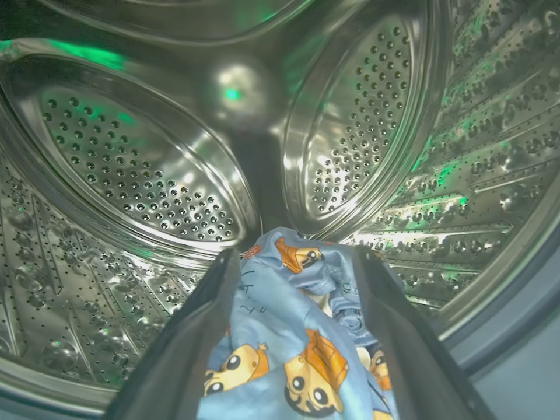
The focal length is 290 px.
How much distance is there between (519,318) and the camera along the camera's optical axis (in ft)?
0.46

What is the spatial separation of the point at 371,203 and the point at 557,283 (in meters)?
0.27

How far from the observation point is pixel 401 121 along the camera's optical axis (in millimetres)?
335

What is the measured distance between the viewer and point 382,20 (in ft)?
0.92

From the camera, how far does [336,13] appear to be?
26.6 centimetres

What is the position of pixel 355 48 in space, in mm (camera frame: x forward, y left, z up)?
(296, -81, 174)

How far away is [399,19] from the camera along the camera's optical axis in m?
0.28

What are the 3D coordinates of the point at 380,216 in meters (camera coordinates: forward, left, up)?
(0.370, -0.132, -0.009)

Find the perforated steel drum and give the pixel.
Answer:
(123, 175)

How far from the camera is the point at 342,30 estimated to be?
0.28m

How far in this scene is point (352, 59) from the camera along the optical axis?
0.988ft

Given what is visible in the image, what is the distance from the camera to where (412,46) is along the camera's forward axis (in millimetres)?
293
